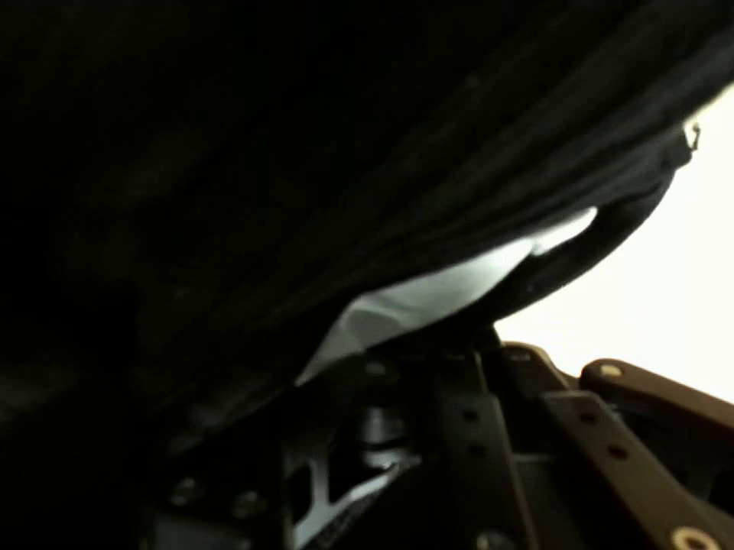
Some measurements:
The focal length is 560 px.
range delta pixel (x=493, y=347) minus pixel (x=302, y=523) (centimetres): 4.5
closer: pixel (x=677, y=489) or pixel (x=732, y=335): pixel (x=677, y=489)
depth reading for pixel (x=725, y=454) (centimetres): 10.2
